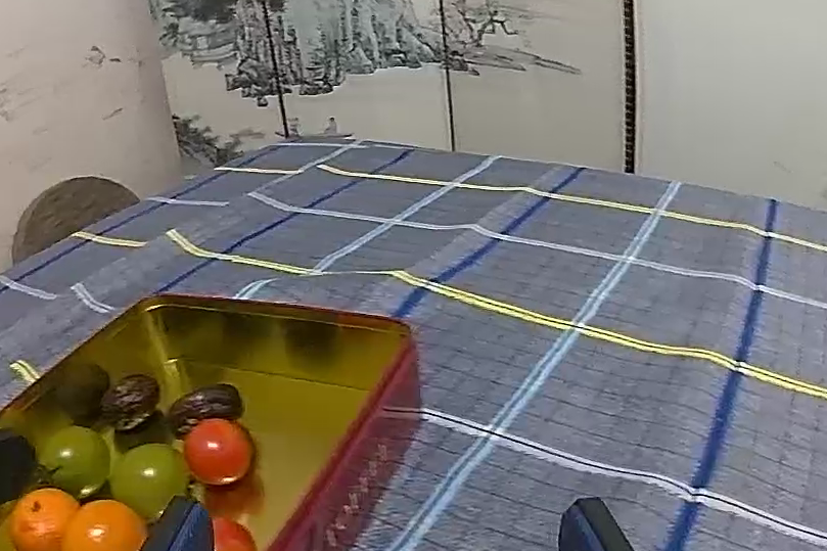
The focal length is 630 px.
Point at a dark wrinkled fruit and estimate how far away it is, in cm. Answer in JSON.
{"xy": [215, 400], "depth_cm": 29.8}
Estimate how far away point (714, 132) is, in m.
0.80
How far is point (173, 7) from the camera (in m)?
1.57
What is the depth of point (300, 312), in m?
0.33
